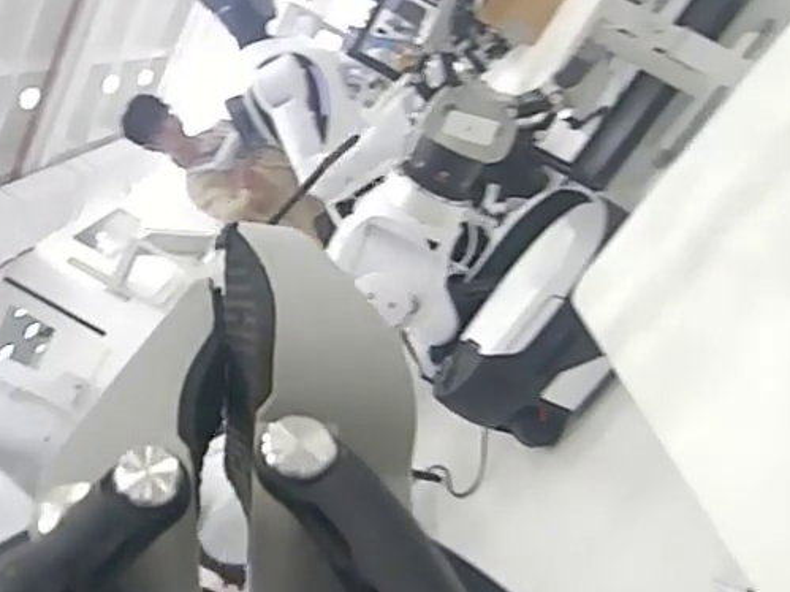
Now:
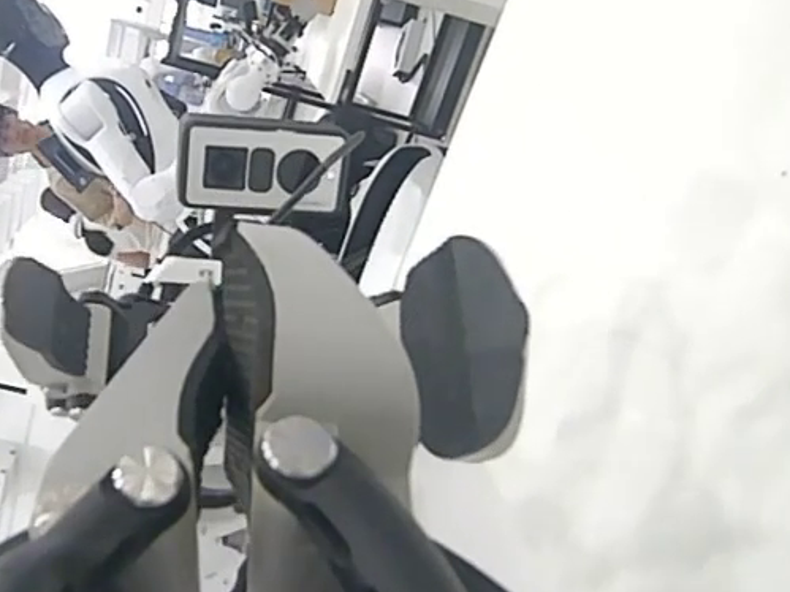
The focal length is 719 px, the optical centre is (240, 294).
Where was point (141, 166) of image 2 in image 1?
[316, 144]
